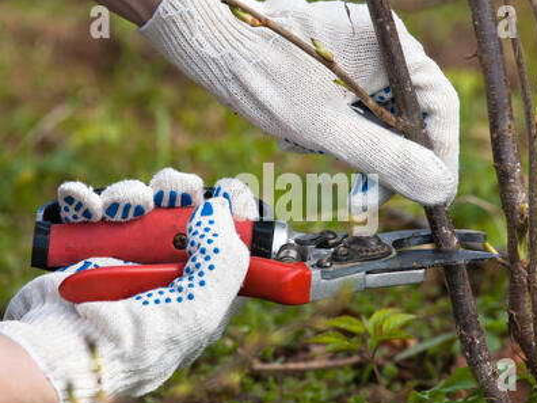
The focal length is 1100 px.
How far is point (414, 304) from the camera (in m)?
0.724
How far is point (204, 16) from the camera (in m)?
0.504
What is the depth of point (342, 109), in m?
0.504
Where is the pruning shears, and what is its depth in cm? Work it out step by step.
Position in the image: (267, 246)
Endpoints: (31, 254), (491, 258)
Size in the image = √((491 − 31)² + (258 − 254)²) = 460 px
Physical size ≈ 21.0 cm
Distance from the camera = focal length × physical size / size in the image = 1100 × 21.0 / 460 = 50.2 cm
